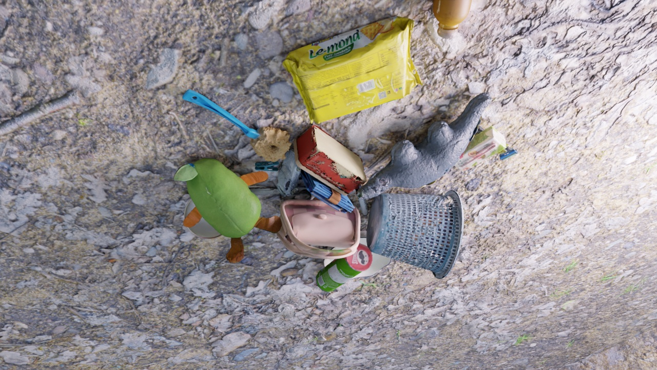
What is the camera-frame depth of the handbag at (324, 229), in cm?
106.8
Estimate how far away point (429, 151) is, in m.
1.010
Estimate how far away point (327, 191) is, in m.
1.070
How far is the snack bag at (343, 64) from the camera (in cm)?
89.7
